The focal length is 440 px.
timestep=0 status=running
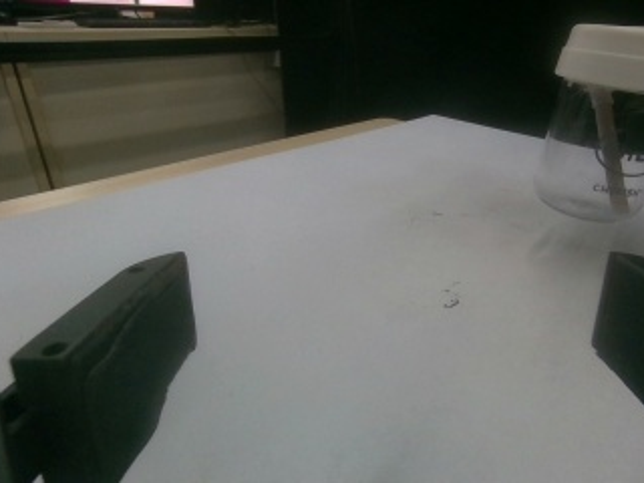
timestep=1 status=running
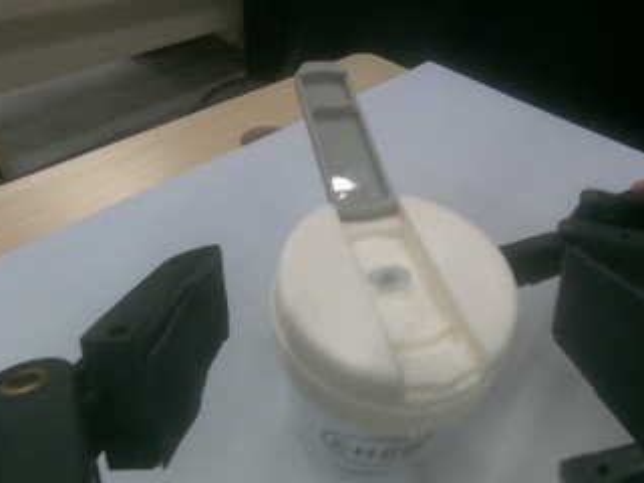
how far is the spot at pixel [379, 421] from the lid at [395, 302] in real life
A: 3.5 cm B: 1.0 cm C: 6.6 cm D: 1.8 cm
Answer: A
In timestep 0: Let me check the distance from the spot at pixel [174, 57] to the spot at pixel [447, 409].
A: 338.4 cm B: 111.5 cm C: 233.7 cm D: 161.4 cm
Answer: D
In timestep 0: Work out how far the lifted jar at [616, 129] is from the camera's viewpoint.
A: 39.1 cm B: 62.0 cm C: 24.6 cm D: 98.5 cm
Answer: C
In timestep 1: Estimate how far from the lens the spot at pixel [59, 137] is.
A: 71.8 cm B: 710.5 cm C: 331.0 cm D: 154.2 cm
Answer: D
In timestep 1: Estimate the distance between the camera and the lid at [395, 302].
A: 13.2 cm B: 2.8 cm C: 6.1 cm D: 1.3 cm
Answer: A
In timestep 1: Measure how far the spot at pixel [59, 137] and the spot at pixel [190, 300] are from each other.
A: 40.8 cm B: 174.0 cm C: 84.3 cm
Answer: B
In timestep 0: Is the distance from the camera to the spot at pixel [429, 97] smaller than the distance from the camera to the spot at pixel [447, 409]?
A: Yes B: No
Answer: B
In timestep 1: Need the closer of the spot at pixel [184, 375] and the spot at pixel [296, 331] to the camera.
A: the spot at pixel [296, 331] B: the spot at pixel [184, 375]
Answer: B
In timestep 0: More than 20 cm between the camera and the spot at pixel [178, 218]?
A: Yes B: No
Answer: A
